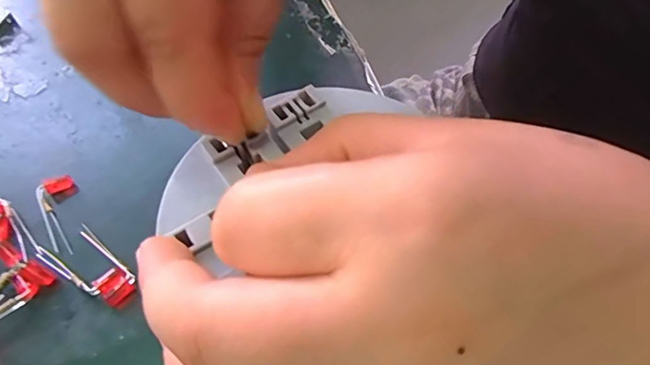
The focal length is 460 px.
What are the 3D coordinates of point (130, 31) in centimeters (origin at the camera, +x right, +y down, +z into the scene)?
(-4.7, -3.7, 11.2)

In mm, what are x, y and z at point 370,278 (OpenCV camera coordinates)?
(8, 17, 81)

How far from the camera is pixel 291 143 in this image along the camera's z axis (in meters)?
0.155

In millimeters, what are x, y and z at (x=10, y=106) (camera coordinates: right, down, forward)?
(-132, -32, 193)

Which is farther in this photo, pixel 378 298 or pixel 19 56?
pixel 19 56

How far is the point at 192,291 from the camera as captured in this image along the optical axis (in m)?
0.093

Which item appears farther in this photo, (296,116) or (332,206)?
(296,116)

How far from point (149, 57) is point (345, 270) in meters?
0.074

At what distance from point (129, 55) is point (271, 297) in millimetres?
72

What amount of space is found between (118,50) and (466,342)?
102 millimetres

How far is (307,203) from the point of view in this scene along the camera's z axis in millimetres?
87

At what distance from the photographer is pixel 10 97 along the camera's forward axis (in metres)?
0.194

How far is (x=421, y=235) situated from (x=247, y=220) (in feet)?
0.110

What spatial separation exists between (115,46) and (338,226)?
0.242ft

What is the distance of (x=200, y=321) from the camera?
8.7cm

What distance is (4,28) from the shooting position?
0.698 feet

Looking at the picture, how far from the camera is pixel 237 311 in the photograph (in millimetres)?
86

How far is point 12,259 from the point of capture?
0.490 feet

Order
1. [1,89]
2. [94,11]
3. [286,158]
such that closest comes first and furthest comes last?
[94,11] < [286,158] < [1,89]

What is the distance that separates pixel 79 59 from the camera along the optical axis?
11.3 cm

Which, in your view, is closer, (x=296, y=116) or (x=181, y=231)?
(x=181, y=231)

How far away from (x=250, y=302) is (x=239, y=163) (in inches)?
2.76

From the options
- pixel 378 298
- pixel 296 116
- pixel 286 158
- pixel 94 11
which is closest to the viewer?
pixel 378 298
